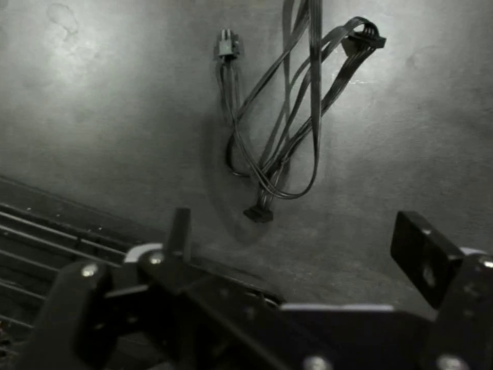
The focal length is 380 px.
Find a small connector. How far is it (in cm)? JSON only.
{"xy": [227, 50], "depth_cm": 30.6}
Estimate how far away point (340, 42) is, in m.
0.303
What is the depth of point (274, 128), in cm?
32.0
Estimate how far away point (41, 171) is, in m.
0.332
